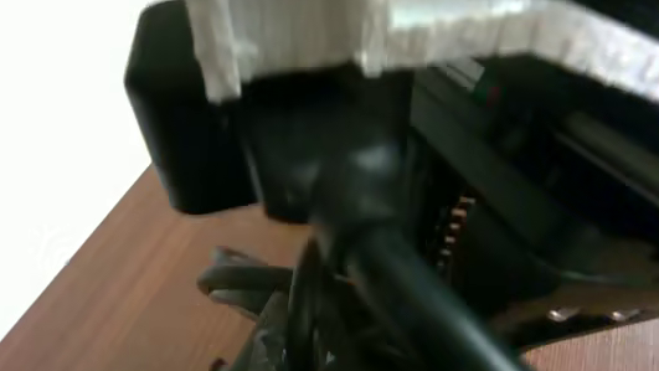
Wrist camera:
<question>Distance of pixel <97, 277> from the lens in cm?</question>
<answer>45.0</answer>
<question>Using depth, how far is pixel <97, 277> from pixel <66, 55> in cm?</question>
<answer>25.4</answer>
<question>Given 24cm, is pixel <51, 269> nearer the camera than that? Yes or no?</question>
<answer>no</answer>
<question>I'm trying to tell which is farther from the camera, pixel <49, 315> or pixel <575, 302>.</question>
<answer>pixel <49, 315></answer>
